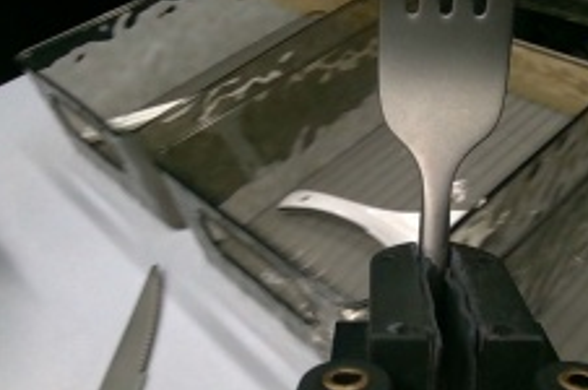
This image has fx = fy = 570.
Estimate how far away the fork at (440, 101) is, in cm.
8.9
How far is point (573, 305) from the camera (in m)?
0.281
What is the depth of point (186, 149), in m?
0.324
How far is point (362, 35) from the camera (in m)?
0.383
